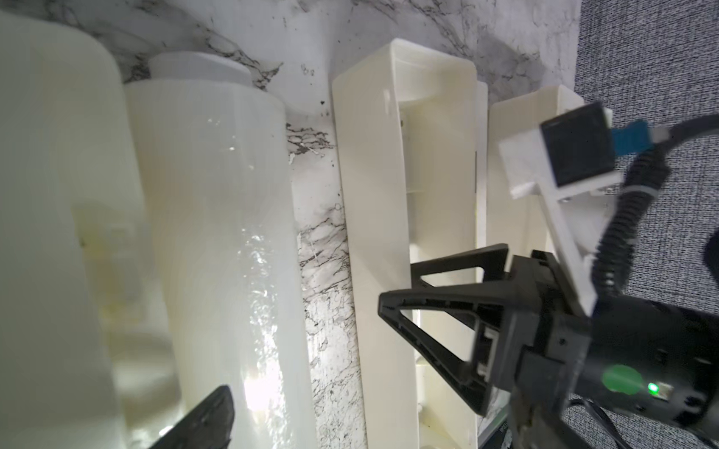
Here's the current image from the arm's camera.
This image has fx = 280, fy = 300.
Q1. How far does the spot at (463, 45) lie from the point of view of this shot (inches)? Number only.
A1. 11.9

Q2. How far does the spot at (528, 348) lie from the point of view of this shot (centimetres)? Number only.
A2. 12.0

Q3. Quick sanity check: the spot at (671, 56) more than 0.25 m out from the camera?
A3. Yes.

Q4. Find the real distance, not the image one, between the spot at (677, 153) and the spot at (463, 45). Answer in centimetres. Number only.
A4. 49.0

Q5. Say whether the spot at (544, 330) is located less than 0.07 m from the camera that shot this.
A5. No.

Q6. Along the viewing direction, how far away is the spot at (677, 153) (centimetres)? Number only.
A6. 49.4

